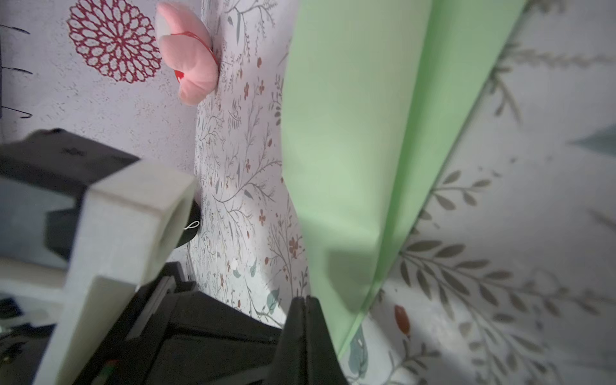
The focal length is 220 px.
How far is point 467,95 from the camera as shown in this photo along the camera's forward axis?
0.214ft

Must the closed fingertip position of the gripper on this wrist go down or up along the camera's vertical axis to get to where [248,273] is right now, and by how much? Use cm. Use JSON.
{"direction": "down", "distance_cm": 3.4}

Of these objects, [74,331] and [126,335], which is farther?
[126,335]

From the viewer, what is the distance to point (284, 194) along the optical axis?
0.543 feet

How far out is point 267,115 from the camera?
19.2cm

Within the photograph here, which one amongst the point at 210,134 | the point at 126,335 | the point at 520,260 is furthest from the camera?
the point at 210,134

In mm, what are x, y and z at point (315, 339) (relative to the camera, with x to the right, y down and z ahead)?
(3, 46, 69)

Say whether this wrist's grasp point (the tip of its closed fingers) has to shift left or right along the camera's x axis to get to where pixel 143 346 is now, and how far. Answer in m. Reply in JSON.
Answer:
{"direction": "left", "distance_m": 0.070}

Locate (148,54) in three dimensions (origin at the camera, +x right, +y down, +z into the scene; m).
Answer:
(-0.394, -0.310, 0.536)

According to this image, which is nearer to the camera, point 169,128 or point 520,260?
point 520,260

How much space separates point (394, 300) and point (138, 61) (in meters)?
0.713

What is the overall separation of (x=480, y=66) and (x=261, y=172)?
168mm

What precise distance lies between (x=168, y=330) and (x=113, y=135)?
626mm

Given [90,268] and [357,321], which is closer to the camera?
[90,268]

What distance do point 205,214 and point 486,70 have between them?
0.462m

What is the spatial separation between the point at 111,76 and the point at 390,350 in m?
0.720

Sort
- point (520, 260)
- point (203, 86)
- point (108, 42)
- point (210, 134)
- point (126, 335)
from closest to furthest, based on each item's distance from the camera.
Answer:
point (520, 260) → point (126, 335) → point (203, 86) → point (210, 134) → point (108, 42)

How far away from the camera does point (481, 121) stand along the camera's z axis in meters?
0.064

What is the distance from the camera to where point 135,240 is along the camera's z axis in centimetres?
6.3

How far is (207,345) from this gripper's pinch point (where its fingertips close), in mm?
48

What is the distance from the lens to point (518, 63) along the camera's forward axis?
0.057 meters

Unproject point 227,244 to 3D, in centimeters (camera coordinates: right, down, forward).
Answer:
(-10.7, 7.4, 29.4)

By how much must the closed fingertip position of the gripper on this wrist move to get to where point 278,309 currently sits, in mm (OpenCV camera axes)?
(-21, 41, 77)

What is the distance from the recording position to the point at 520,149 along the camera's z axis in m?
0.057

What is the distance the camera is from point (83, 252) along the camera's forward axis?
60 mm

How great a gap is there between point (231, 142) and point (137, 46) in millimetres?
473

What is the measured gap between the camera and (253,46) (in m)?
0.222
